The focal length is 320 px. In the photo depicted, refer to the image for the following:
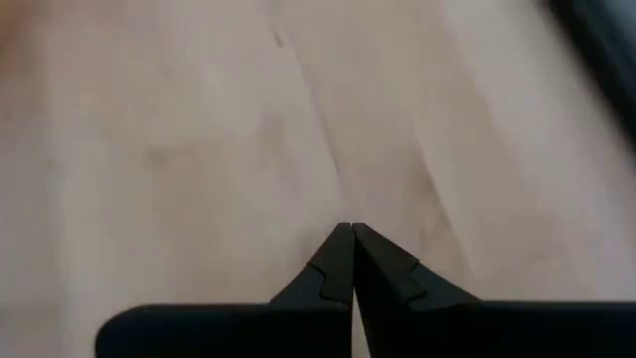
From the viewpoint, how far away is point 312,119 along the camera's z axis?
16.2 cm

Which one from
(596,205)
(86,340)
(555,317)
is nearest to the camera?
(555,317)

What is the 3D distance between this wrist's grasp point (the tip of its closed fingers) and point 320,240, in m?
0.040

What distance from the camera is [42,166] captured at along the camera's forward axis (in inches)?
5.95

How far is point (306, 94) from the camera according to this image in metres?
0.165

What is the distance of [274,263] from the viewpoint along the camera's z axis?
14.4 cm

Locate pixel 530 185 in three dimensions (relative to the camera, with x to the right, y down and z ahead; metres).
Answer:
(0.103, 0.002, 0.157)

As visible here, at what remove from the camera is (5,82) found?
0.530 ft

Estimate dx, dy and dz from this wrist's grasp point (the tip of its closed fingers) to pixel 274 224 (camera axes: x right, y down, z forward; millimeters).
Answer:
(-32, 1, 39)

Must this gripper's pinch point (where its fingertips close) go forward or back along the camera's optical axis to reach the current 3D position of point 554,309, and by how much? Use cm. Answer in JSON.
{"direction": "back", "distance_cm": 7.3}

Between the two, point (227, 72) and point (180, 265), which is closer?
point (180, 265)

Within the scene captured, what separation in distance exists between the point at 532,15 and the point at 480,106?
7.0 centimetres

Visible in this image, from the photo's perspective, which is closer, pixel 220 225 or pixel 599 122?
pixel 220 225

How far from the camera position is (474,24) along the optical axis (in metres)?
0.180

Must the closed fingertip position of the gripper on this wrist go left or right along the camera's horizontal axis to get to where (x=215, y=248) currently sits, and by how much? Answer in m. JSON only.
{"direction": "left", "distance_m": 0.058}

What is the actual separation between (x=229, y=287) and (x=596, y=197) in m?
0.181

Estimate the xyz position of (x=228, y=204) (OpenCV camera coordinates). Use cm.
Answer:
(-4.3, 1.1, 15.0)

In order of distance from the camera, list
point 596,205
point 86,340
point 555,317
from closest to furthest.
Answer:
point 555,317
point 86,340
point 596,205

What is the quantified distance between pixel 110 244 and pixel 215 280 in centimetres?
5.1

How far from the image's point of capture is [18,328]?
13.3 cm

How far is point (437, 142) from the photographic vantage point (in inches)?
6.34

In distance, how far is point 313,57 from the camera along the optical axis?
0.171 meters

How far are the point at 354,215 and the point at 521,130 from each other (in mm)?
98

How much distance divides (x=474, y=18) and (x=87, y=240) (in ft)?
0.752

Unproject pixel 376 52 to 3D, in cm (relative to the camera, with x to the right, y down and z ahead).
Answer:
(3.0, -6.9, 17.3)

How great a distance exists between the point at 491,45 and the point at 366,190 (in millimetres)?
111
